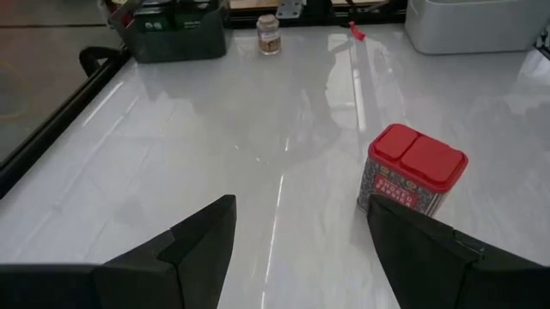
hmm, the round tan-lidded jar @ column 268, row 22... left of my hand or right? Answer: left
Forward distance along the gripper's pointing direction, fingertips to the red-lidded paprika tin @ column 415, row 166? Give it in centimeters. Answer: 9.4
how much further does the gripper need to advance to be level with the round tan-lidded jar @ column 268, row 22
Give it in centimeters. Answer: 42.9
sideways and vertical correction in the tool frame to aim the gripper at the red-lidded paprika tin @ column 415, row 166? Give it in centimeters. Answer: right 9.2 and down 2.1
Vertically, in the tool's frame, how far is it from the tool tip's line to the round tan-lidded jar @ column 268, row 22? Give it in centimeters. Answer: up 11.0
